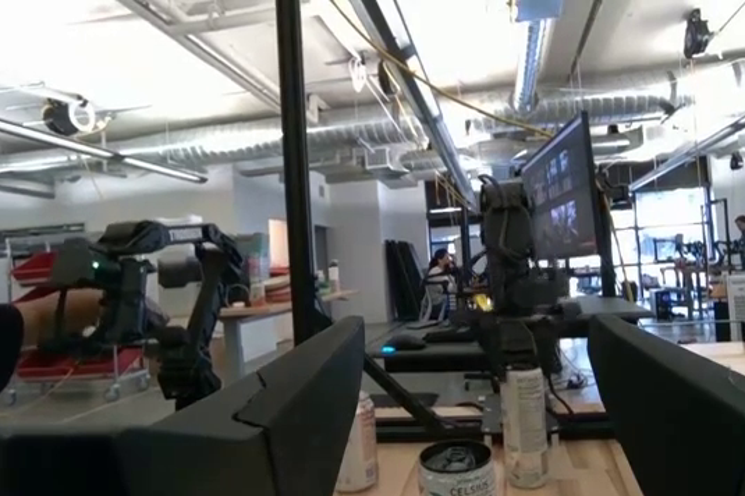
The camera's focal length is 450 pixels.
To point right at the can at (457, 479), the image-frame shift for the gripper is down.
The fingertips would draw level with the can at (457, 479) after a forward move of 236 millimeters.
